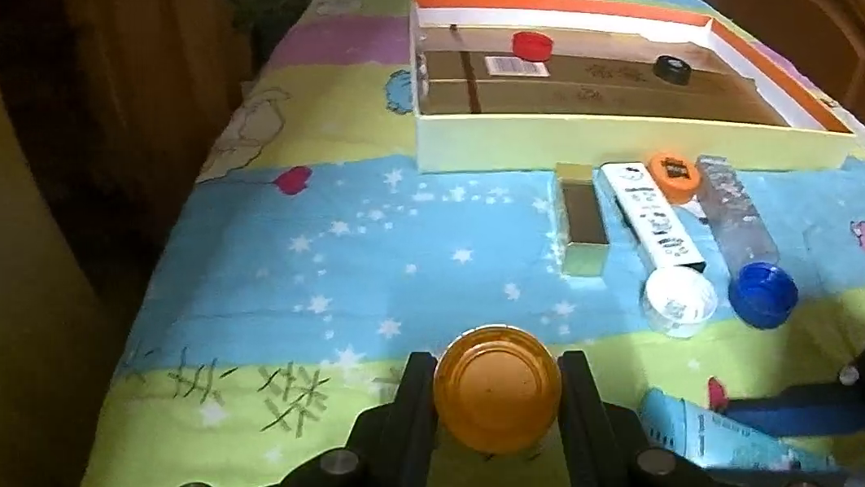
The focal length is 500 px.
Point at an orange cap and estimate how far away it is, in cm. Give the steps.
Pixel: (498, 379)
Edges: (497, 326), (497, 453)
Size in pixels = 453 - 326 = 127 px
True size: about 2.9 cm
Depth = focal length * true size / size in pixels = 500 * 2.9 / 127 = 11.4 cm
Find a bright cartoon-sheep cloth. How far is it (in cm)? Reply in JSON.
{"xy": [312, 261], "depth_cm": 20.0}
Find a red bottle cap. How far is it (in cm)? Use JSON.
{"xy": [530, 44], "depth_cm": 34.7}
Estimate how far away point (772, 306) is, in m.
0.193
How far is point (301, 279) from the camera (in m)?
0.192
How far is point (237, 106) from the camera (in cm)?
30.2
